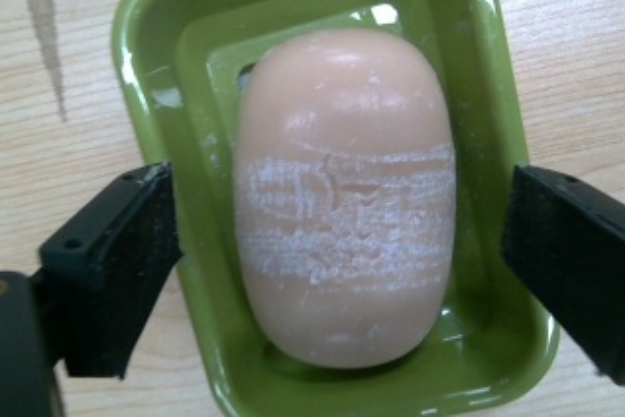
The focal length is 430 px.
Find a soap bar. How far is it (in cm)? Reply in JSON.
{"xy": [344, 166], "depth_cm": 8.6}
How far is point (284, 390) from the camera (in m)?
0.123
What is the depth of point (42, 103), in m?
0.143
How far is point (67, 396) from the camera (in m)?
0.156
